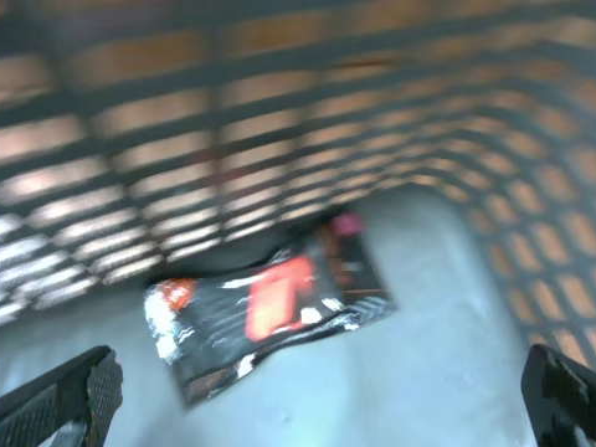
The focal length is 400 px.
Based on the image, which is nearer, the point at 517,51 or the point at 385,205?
the point at 517,51

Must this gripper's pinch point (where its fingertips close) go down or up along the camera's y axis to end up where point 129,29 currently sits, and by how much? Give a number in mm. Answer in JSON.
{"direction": "up", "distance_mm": 77}

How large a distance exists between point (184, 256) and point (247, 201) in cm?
6.3

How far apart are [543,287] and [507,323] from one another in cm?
4.7

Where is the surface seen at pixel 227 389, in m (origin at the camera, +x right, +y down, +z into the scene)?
(-0.043, 0.103, 0.252)

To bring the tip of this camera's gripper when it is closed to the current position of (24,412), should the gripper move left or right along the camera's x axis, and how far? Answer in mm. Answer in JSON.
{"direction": "left", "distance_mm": 51}

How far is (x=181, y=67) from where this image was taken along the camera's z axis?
0.354ft

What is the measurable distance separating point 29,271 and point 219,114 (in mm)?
119

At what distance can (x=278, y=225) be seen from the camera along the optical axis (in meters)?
0.269

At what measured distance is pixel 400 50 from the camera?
5.47 inches

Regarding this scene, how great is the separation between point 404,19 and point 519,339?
25.7cm

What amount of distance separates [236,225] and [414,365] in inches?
6.21

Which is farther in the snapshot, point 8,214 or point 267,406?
point 267,406

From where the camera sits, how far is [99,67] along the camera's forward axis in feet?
0.321

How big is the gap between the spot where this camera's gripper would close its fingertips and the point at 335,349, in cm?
18.5

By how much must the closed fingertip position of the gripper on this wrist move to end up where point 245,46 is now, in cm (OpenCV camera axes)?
(-1.9, -8.2, 1.5)

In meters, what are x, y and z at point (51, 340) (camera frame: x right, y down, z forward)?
(-0.146, 0.070, 0.246)

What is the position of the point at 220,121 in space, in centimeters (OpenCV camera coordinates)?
(-2.6, -3.4, 13.7)

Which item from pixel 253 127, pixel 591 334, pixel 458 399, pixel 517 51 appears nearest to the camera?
pixel 253 127

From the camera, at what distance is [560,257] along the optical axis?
242mm

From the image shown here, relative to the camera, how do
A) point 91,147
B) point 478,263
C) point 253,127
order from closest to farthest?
1. point 91,147
2. point 253,127
3. point 478,263

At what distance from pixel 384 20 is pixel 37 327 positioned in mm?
250

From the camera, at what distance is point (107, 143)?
0.407ft

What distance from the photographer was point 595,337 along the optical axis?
23.5 cm

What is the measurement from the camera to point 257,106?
13.7cm

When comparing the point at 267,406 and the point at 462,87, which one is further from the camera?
the point at 267,406

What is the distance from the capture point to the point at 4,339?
0.241 m
